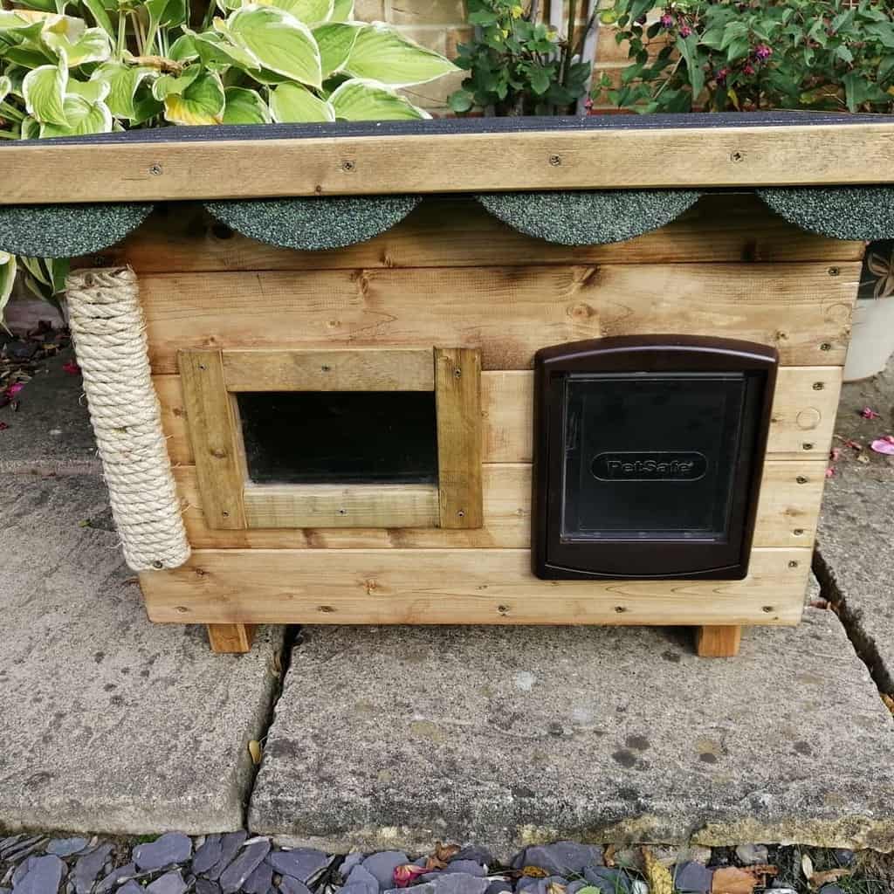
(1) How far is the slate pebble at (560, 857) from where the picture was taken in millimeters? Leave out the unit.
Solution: 1064
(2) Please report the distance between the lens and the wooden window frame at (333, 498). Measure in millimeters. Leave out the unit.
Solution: 1131
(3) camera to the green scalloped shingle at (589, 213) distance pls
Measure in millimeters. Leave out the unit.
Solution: 961
